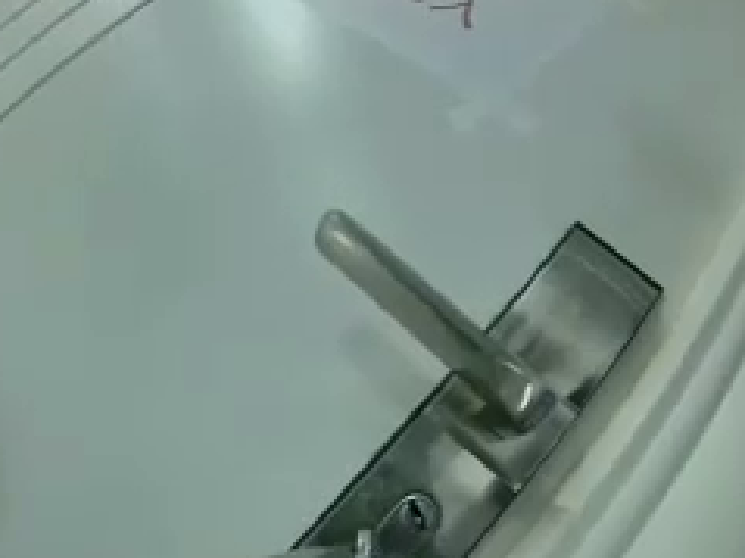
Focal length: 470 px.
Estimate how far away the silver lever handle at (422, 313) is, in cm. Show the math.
Real span ~ 12.8 cm
Endpoints: (319, 225), (541, 416)
Span in pixels = sqrt((541 - 319)**2 + (416 - 225)**2) = 293 px
Distance from the camera = focal length * real span / span in pixels = 470 * 12.8 / 293 = 20.5 cm
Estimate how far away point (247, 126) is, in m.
0.314
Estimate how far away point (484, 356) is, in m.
0.190
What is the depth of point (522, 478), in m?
0.232
